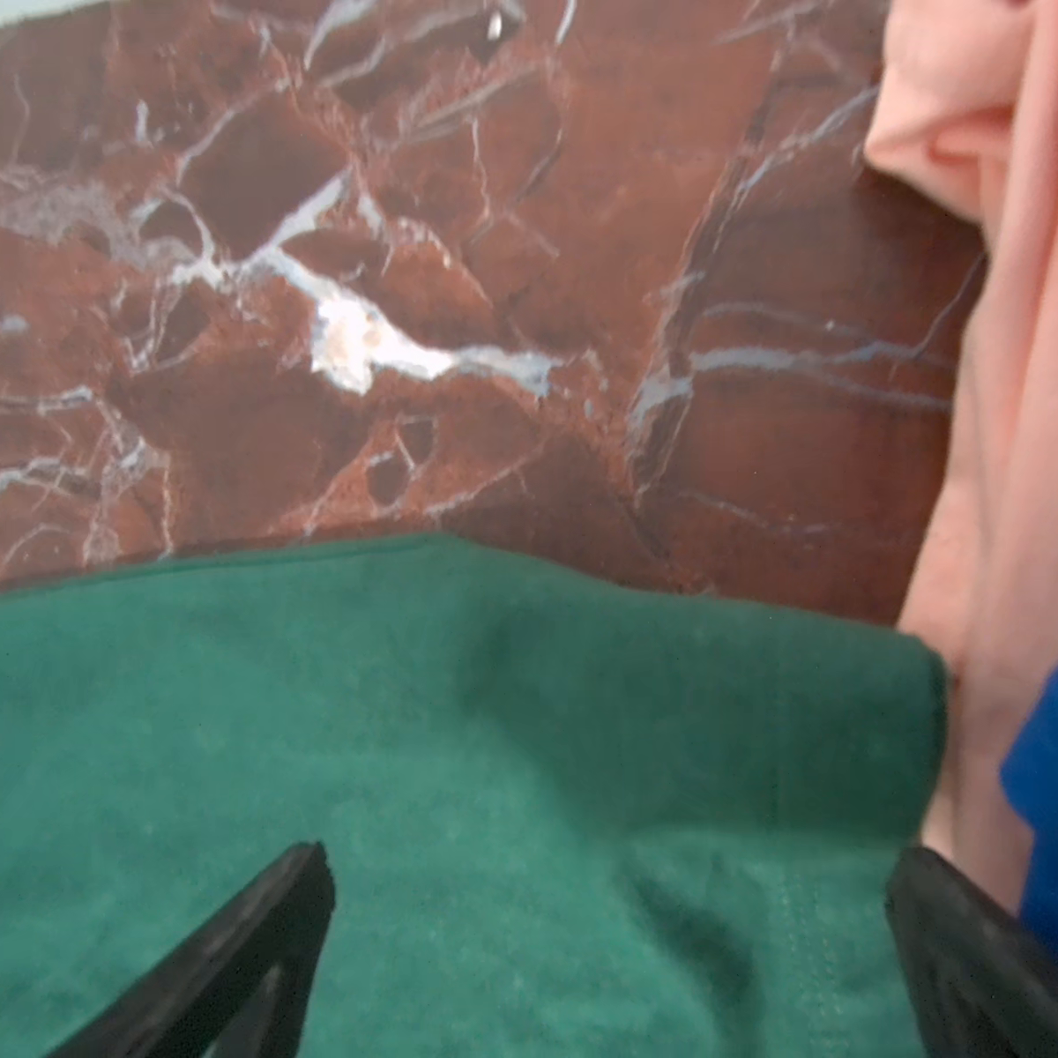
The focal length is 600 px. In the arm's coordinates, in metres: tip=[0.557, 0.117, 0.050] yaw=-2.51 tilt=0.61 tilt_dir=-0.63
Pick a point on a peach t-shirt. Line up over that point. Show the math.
Peach t-shirt: pixel (1041, 367)
Where the gripper would land: (624, 814)
Error right in the image ≈ 0.070 m
Error up in the image ≈ 0.074 m
Image right, in the arm's axes = (cos(yaw), sin(yaw)) = (cos(-2.51), sin(-2.51)) = (-0.807, -0.590)
Image up, in the arm's axes = (-sin(yaw), cos(yaw)) = (0.590, -0.807)
Move = error right × image right + error up × image up = 0.070 × (-0.807, -0.590) + 0.074 × (0.590, -0.807) = (-0.013, -0.101) m
New position = tip + move = (0.557, 0.117) + (-0.013, -0.101) = (0.544, 0.016) m
Distance to move = √((-0.013)² + (-0.101)²) = 0.102 m
Lined up before the move (within 0.02 m)? 0.102 ≥ 0.02, so no
